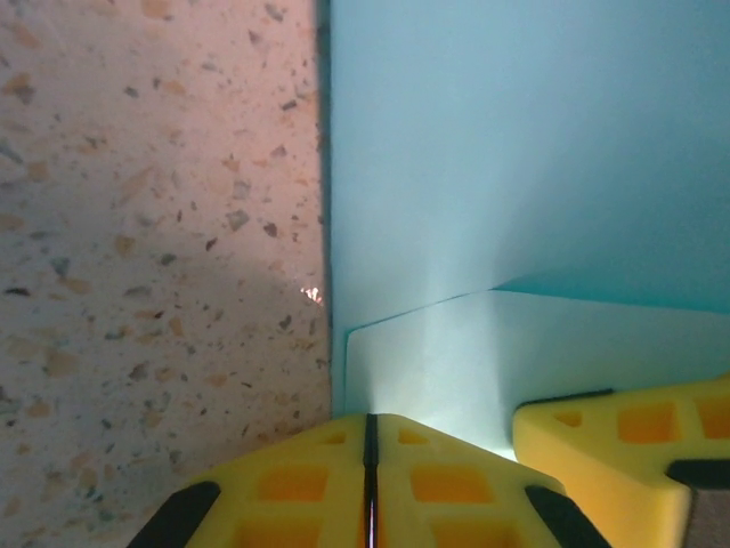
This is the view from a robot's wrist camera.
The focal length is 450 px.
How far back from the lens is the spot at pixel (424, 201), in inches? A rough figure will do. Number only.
3

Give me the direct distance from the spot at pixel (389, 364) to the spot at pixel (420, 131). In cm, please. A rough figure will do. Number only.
5

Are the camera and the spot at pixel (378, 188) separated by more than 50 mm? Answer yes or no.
yes

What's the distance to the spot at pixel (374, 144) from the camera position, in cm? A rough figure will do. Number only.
8

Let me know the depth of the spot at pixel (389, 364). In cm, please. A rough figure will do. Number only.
9

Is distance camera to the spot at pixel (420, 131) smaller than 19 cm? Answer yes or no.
yes

